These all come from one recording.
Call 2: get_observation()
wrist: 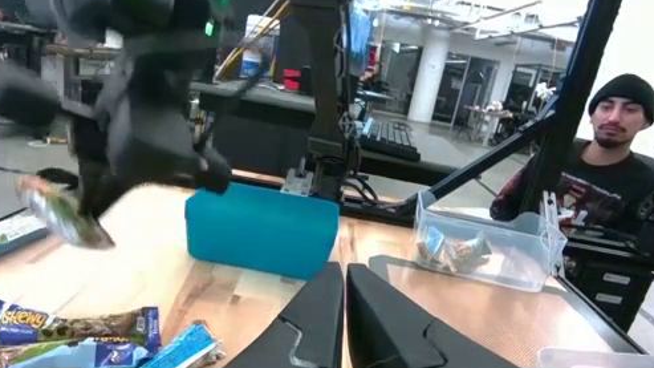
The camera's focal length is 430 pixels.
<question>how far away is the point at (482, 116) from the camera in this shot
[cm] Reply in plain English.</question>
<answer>The point at (482, 116) appears at a camera distance of 426.7cm.</answer>
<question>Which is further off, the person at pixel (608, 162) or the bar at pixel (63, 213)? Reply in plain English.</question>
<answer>In this photo, of the person at pixel (608, 162) and the bar at pixel (63, 213), the more distant one is the person.</answer>
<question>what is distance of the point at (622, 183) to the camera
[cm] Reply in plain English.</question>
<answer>The camera is separated from the point at (622, 183) by 112.5cm.</answer>
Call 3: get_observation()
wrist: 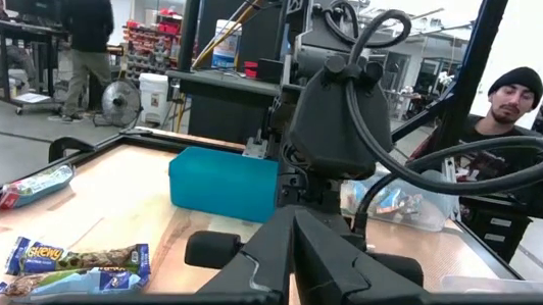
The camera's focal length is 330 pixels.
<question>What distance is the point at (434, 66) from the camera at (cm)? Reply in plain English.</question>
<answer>The distance between the lens and the point at (434, 66) is 344.2cm.</answer>
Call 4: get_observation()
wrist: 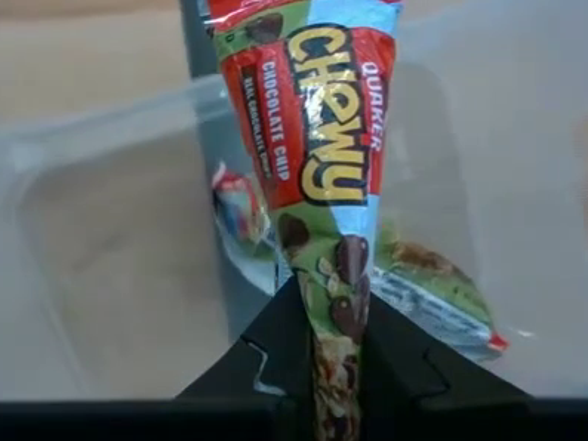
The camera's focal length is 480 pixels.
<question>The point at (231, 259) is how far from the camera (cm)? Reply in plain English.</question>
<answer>The point at (231, 259) lies at roughly 18.7cm from the camera.</answer>
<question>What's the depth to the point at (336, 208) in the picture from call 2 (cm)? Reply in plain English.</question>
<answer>The point at (336, 208) in the picture from call 2 has a depth from the camera of 59.5cm.</answer>
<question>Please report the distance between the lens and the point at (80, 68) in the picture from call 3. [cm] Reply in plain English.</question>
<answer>The depth at the point at (80, 68) in the picture from call 3 is 339.1cm.</answer>
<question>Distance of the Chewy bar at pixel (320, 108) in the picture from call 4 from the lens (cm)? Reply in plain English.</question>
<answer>The camera's distance to the Chewy bar at pixel (320, 108) in the picture from call 4 comes out to 8.0cm.</answer>
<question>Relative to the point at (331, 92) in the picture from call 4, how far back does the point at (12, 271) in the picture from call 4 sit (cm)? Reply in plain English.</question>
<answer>The point at (12, 271) in the picture from call 4 is more remote from the camera than the point at (331, 92) in the picture from call 4 by 8.9cm.</answer>
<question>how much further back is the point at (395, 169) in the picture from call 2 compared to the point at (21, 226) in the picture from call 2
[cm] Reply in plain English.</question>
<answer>Subtracting the depth of the point at (21, 226) in the picture from call 2 from that of the point at (395, 169) in the picture from call 2 gives 122.7cm.</answer>
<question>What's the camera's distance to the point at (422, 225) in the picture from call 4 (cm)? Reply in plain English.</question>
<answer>The camera sees the point at (422, 225) in the picture from call 4 at a depth of 21.8cm.</answer>
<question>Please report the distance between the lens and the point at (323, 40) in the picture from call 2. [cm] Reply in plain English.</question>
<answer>The camera's distance to the point at (323, 40) in the picture from call 2 comes out to 61.9cm.</answer>
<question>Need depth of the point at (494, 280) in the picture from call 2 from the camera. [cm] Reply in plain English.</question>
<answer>The camera sees the point at (494, 280) in the picture from call 2 at a depth of 66.3cm.</answer>
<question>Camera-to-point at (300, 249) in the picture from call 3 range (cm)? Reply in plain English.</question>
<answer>Seen from the camera, the point at (300, 249) in the picture from call 3 lies at a depth of 8.8cm.</answer>
